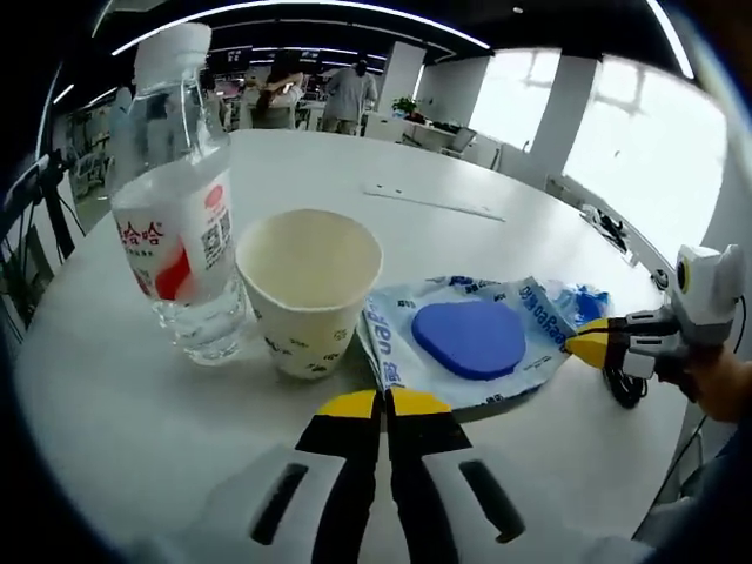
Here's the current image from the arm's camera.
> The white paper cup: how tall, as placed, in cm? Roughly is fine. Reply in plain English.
I'd say 8 centimetres.
